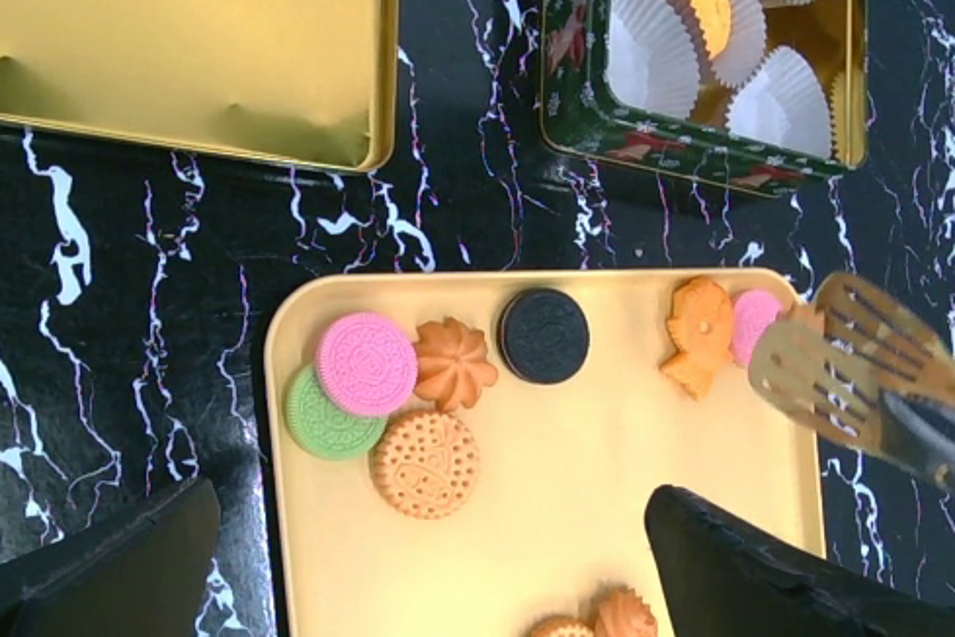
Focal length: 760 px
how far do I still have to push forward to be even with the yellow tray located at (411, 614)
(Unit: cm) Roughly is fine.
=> 7 centimeters
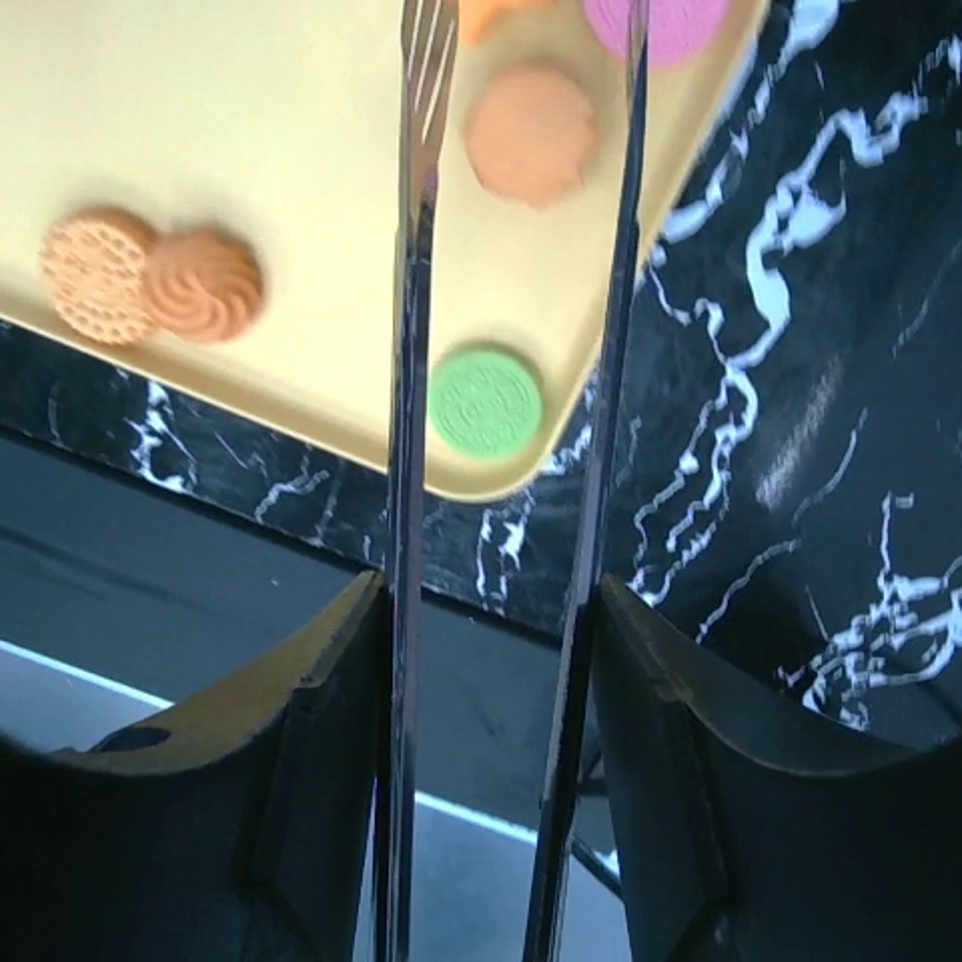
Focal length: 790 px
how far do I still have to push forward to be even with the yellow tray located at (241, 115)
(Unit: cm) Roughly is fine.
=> 19 centimeters
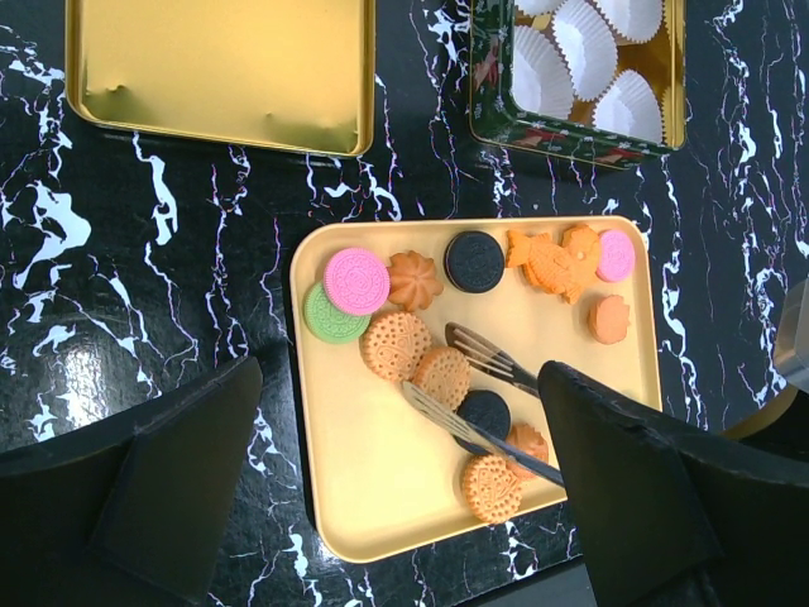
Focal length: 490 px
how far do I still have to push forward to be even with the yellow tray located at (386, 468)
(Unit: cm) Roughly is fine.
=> 5 centimeters
